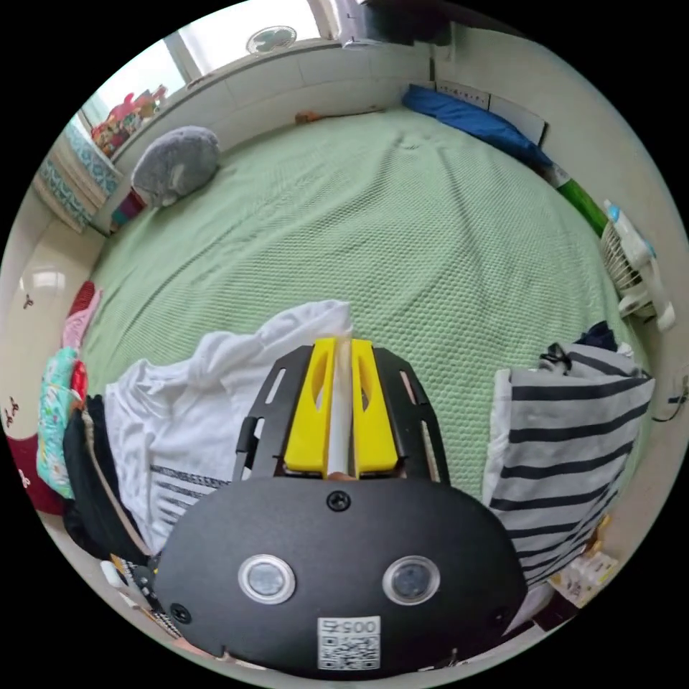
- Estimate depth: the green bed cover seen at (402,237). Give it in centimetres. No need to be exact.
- ~23 centimeters
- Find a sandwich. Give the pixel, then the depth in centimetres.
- Sandwich not found
